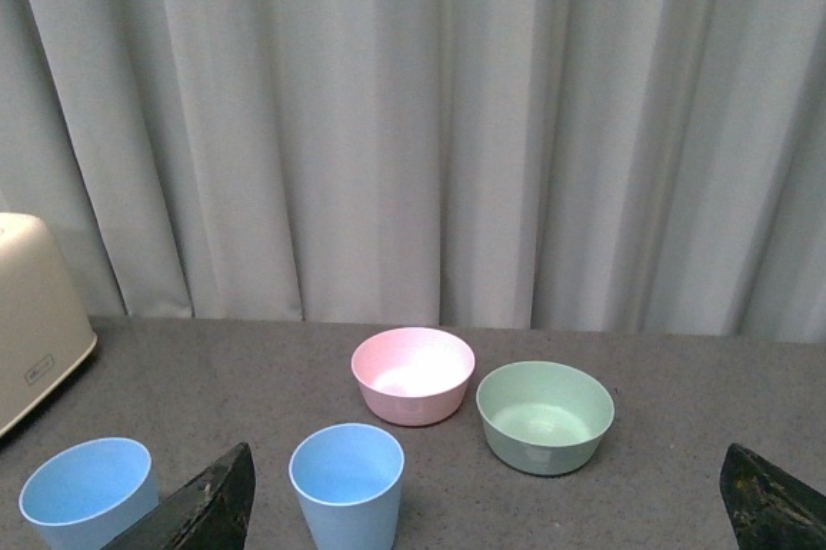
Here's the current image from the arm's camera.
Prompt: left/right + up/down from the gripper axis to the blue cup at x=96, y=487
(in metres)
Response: 0.242 meters left, 0.223 meters down

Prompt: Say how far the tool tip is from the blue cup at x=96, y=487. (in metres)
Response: 0.391 meters

